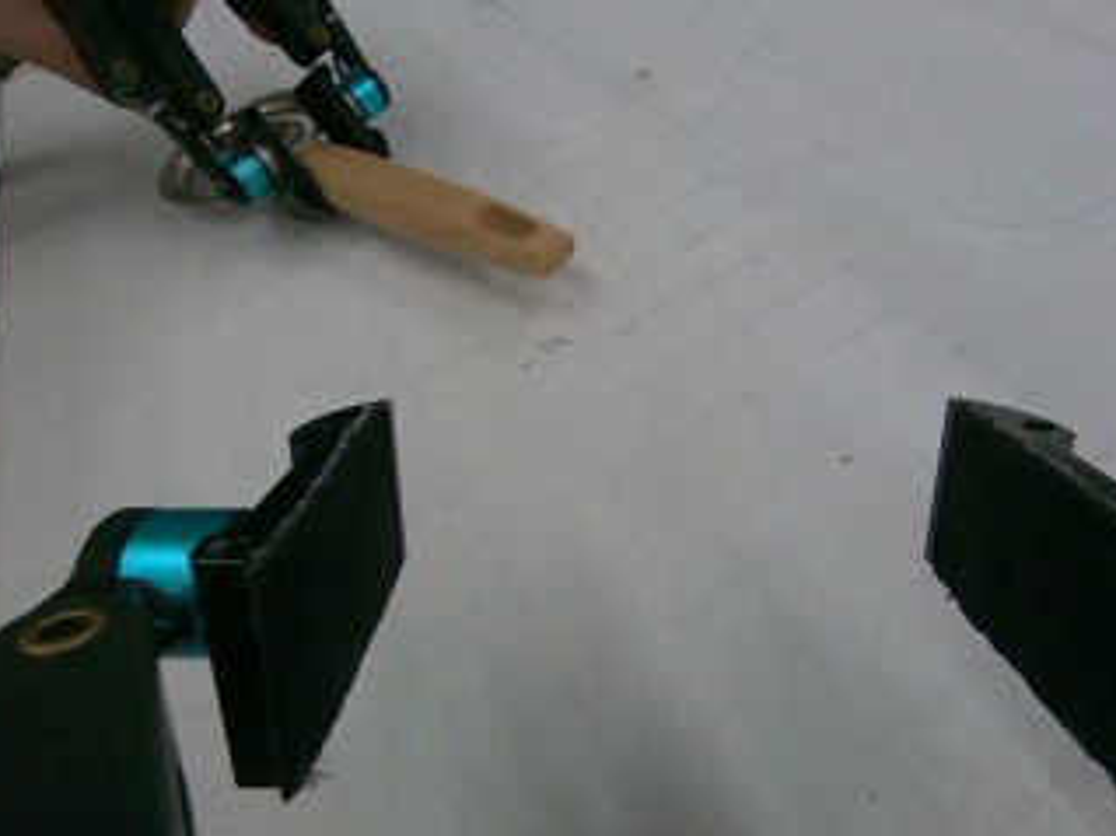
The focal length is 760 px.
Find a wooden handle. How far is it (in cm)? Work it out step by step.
Position in the image: (393, 197)
Endpoints: (421, 243), (442, 180)
Size in the image = sqrt((442 - 421)**2 + (243 - 180)**2) = 66 px
True size ~ 2.0 cm
Depth = focal length * true size / size in the image = 760 * 2.0 / 66 = 23.0 cm
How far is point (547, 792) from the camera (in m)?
0.137
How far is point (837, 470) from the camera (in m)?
0.167
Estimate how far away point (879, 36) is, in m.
0.280
